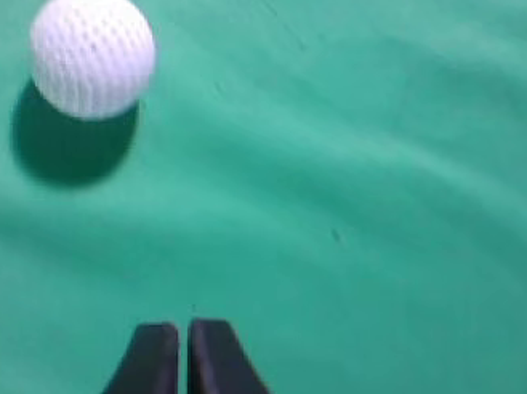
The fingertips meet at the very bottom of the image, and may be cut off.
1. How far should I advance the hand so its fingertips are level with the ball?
4.9 inches
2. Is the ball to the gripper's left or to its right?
left
